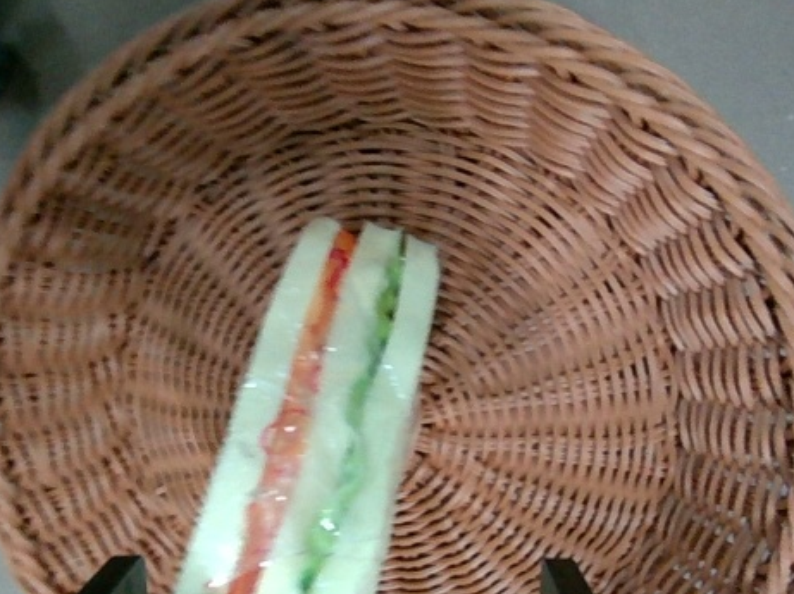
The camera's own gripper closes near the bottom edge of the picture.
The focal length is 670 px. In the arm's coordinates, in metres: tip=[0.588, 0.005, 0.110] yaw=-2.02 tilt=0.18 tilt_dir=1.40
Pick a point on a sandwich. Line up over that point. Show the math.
Sandwich: at (314, 486)
Spot straight below the gripper: (361, 540)
Gap right in the picture ≈ -0.012 m
Gap up in the picture ≈ 0.014 m
Picture right, in the arm's axes = (cos(yaw), sin(yaw)) = (cos(-2.02), sin(-2.02)) = (-0.434, -0.901)
Picture up, in the arm's axes = (-sin(yaw), cos(yaw)) = (0.901, -0.434)
Move = gap right · picture right + gap up · picture up = -0.012 · (-0.434, -0.901) + 0.014 · (0.901, -0.434) = (0.018, 0.005) m
New position = tip + move = (0.588, 0.005) + (0.018, 0.005) = (0.606, 0.010) m
Length of the move = √(0.018² + 0.005²) = 0.019 m
Lined up before moving (within 0.02 m)? 0.019 < 0.02, so yes
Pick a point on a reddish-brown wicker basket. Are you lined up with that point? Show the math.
Reddish-brown wicker basket: at (655, 362)
Spot straight below the gripper: (361, 540)
Gap right in the picture ≈ 0.088 m
Gap up in the picture ≈ 0.032 m
Picture right, in the arm's axes = (cos(yaw), sin(yaw)) = (cos(-2.02), sin(-2.02)) = (-0.434, -0.901)
Picture up, in the arm's axes = (-sin(yaw), cos(yaw)) = (0.901, -0.434)
Move = gap right · picture right + gap up · picture up = 0.088 · (-0.434, -0.901) + 0.032 · (0.901, -0.434) = (-0.009, -0.093) m
New position = tip + move = (0.588, 0.005) + (-0.009, -0.093) = (0.579, -0.088) m
Length of the move = √((-0.009)² + (-0.093)²) = 0.093 m
Lined up (within 0.02 m)? 0.093 ≥ 0.02, so no
